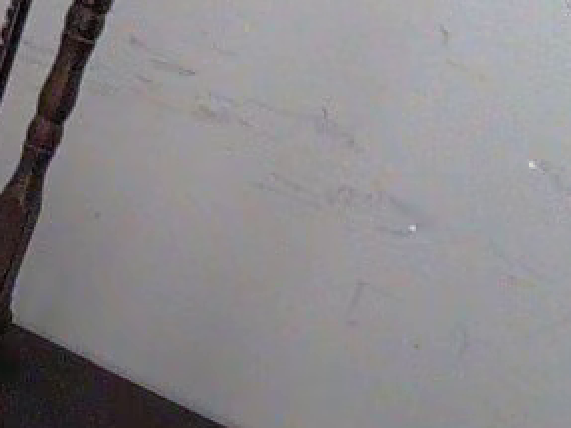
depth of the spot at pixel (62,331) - 46.6 cm
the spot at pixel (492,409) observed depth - 45.0 cm
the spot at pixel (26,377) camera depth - 41.4 cm
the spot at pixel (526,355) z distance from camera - 44.0 cm
